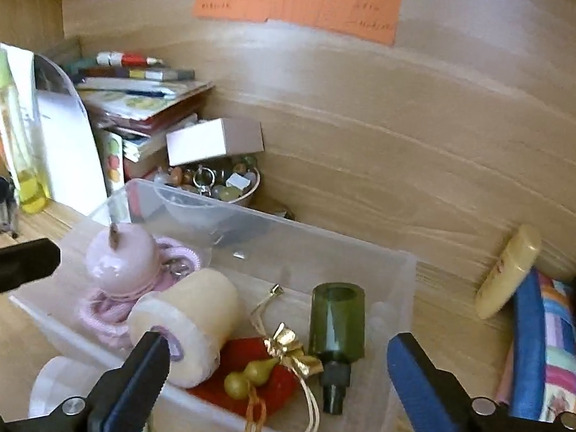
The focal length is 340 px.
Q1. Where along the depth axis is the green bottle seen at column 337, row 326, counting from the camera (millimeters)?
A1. 227mm.

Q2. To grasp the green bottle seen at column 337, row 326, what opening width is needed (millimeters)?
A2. 38mm.

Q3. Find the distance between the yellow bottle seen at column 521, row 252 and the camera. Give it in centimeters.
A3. 23.4cm.

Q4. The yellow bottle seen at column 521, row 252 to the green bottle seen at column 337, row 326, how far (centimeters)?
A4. 17.8cm.

